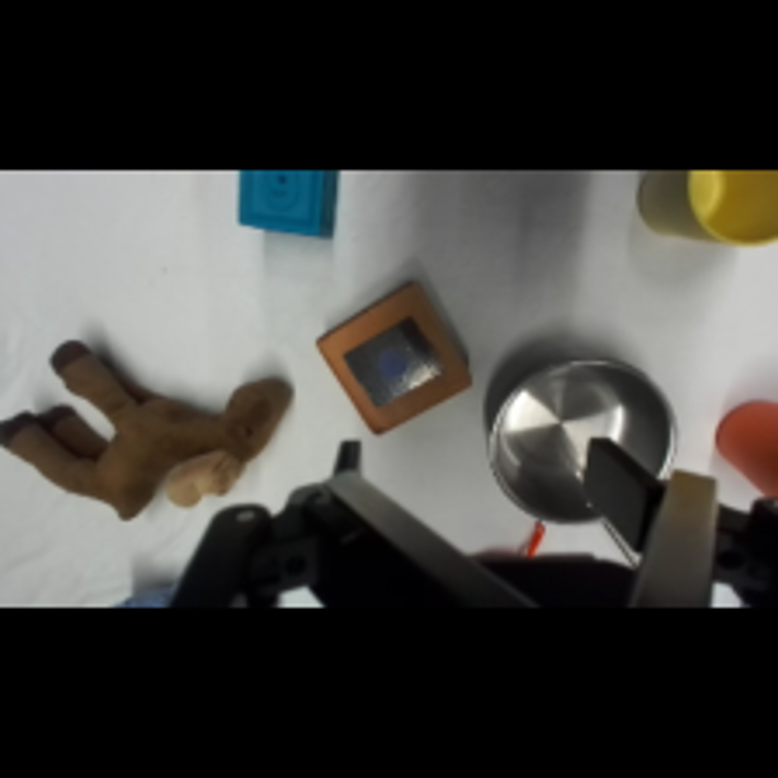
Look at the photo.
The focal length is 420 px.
Consider the blue cube near column 276, row 199. Is the metal bowl near column 540, row 446 to its right or its left in the image?
a) right b) left
a) right

To put the brown wooden block near column 439, row 369 where the blue cube near column 276, row 199 is, should it go right or left in the photo?
a) left b) right
a) left

Is the brown wooden block near column 439, row 369 too wide for gripper fingers that max out at 20 cm?
a) No b) Yes
a) No

Going by the picture alone, is the blue cube near column 276, row 199 up or down from the metal bowl near column 540, row 446? Pick one.
a) down b) up
b) up

The brown wooden block near column 439, row 369 is the goal: which vertical direction on screen gets the blue cube near column 276, row 199 there?
a) up b) down
b) down

